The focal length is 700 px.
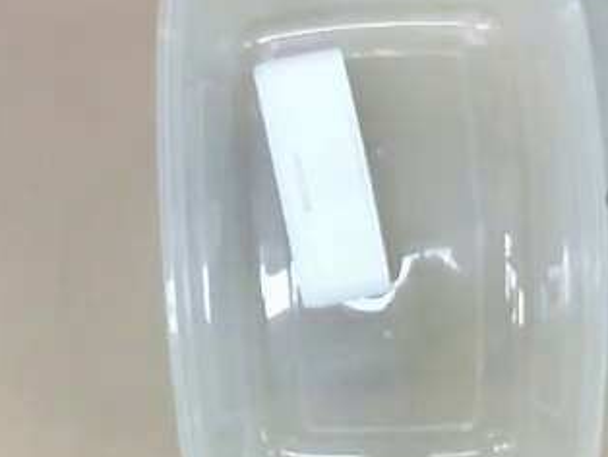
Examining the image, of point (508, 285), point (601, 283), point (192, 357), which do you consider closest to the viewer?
point (601, 283)

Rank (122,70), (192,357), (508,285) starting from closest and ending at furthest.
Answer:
1. (192,357)
2. (508,285)
3. (122,70)

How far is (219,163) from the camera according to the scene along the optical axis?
424 millimetres

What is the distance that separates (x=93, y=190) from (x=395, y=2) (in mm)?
228

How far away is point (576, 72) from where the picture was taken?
321mm

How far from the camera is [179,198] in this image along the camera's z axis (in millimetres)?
346

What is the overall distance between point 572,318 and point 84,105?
13.03 inches

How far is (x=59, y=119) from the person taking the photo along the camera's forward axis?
45.3 centimetres

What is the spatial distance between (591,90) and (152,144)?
269mm

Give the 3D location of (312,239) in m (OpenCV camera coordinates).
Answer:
(0.005, 0.005, 0.358)

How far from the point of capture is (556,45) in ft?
1.109

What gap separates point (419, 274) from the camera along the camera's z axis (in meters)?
0.425

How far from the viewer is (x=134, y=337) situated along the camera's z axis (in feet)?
1.462

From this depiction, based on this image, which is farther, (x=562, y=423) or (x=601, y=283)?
(x=562, y=423)

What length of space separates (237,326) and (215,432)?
2.99 inches

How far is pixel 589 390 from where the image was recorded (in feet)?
1.060

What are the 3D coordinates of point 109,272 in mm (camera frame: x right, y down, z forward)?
(-128, 27, 448)

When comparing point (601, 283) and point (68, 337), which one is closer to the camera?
point (601, 283)

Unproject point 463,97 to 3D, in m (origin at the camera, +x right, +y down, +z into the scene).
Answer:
(0.098, -0.082, 0.422)

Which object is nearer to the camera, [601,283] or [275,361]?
[601,283]

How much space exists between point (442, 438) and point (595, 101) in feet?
0.746

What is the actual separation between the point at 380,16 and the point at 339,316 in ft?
0.621

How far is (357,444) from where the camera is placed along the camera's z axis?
0.428 meters
